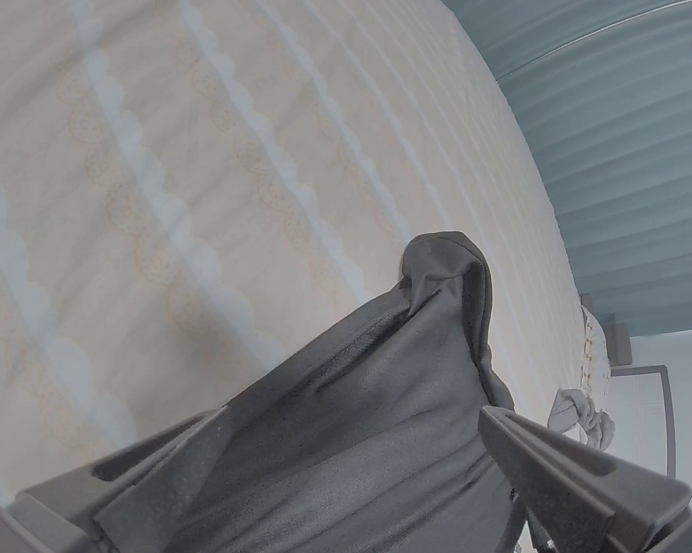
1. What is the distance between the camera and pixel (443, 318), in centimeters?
20.7 cm
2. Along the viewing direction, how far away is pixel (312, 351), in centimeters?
15.1 cm
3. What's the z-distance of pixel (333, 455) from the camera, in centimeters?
14.0 cm
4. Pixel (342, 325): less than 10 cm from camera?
No
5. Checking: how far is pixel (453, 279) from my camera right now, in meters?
0.209 m
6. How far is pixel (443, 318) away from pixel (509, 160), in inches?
22.6 in
